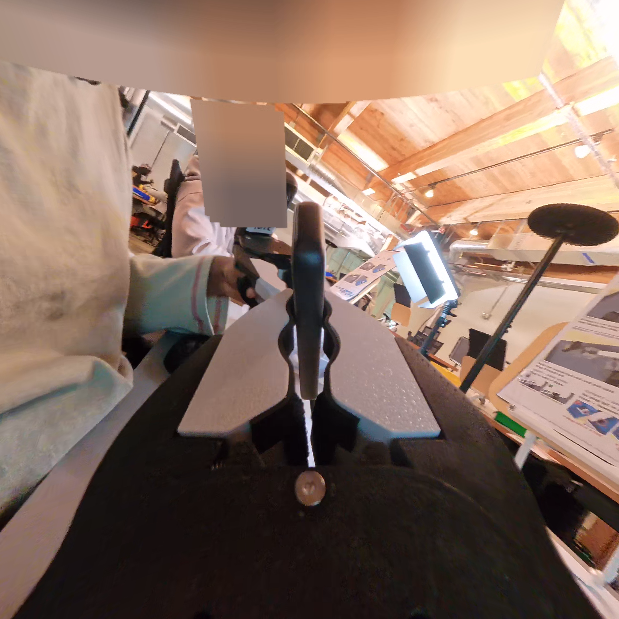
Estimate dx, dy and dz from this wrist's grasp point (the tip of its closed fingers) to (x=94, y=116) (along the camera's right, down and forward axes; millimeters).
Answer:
(-168, -143, 59)

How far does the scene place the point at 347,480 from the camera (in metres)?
0.051

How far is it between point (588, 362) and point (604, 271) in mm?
5305

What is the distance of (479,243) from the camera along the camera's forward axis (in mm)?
4100

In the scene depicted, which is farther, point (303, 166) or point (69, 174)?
point (303, 166)

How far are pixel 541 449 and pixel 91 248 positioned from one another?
2.070 metres

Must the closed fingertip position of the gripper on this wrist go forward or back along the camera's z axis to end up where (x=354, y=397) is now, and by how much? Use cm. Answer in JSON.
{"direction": "back", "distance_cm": 7.2}

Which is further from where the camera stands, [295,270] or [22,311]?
[22,311]

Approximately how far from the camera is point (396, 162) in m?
4.548

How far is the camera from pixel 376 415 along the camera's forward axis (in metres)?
0.068

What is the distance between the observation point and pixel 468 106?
9.430 ft

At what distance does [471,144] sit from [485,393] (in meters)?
2.699

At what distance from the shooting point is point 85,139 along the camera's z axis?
0.643 ft

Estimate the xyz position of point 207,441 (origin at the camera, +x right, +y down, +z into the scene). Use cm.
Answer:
(-2.4, 3.1, 6.2)

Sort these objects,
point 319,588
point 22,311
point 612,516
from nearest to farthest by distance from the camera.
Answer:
1. point 319,588
2. point 22,311
3. point 612,516

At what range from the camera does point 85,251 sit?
0.660 feet

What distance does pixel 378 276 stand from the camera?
4.355ft

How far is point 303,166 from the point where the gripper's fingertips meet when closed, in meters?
5.139

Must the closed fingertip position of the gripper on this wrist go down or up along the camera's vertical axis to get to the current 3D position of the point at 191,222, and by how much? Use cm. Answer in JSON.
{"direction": "up", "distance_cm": 28.0}

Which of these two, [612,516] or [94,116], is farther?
[612,516]

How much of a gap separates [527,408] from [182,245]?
967 mm

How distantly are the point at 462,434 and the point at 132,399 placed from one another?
0.872 ft

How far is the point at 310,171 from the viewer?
4.710 metres

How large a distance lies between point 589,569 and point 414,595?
2.248ft

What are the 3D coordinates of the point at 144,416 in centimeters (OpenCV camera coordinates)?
(-4.3, 2.7, 6.7)

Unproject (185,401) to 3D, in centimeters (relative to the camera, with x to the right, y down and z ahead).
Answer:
(-3.4, 2.5, 7.1)

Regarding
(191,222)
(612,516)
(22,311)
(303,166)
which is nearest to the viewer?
(22,311)
